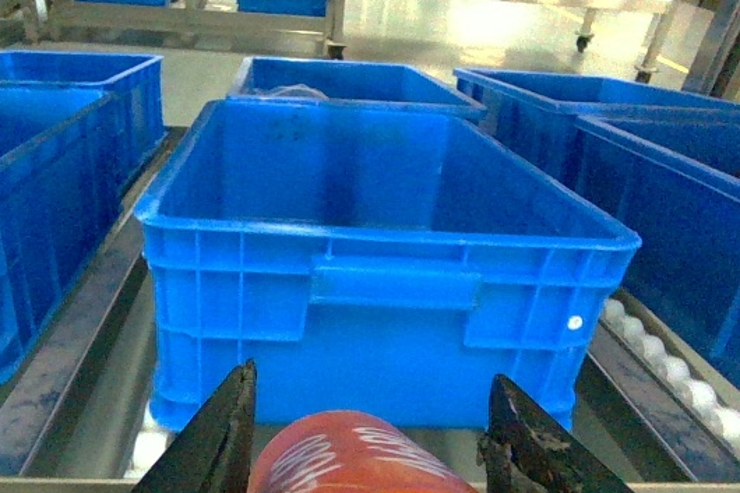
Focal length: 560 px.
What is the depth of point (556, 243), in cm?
34.3
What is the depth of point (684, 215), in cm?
56.1
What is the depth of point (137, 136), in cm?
93.8
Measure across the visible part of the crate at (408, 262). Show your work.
True span ≈ 30.3 cm
Edges: (149, 265), (629, 260)
Apparent span = √((629 - 149)² + (265 - 260)²) = 480 px
